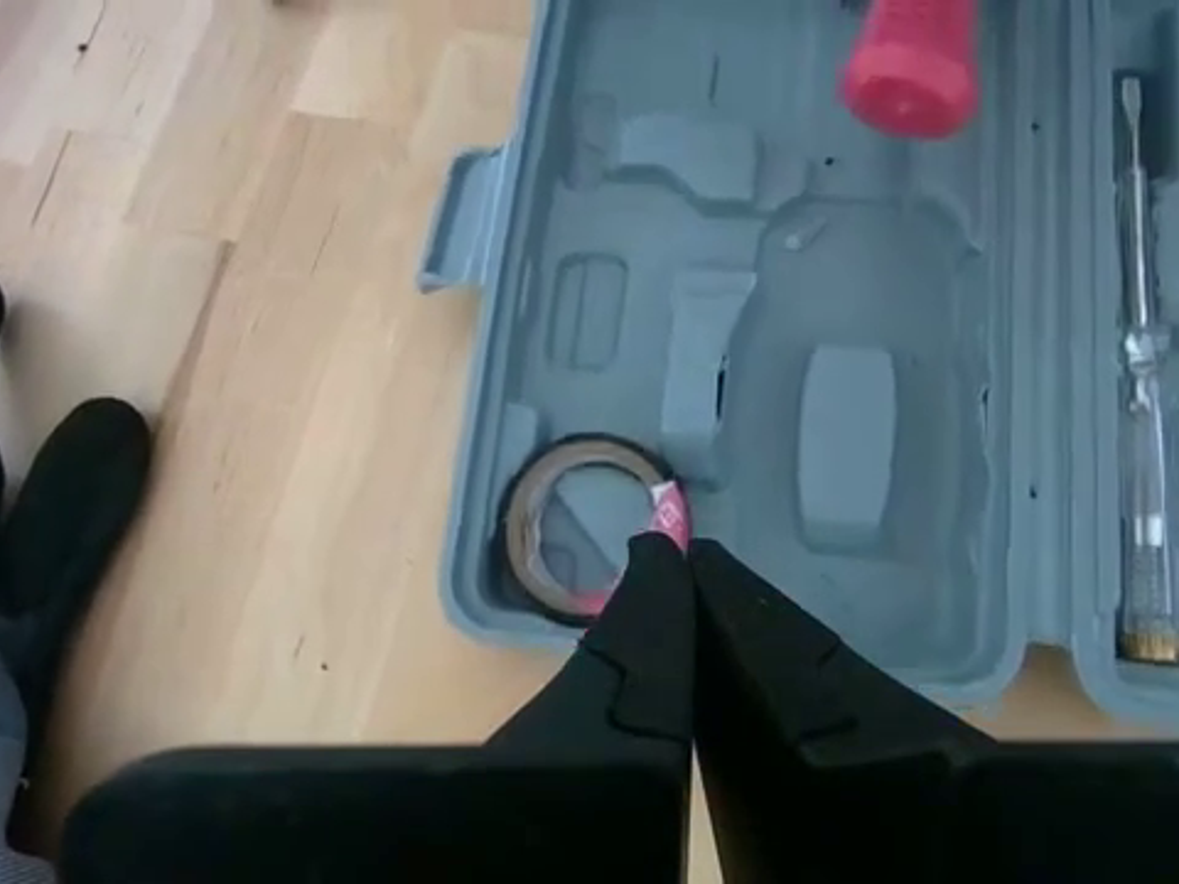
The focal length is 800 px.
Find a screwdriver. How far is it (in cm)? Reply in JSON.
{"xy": [1153, 563], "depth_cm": 17.0}
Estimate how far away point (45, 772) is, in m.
0.209
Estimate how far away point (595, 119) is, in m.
0.217
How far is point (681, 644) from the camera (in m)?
0.076
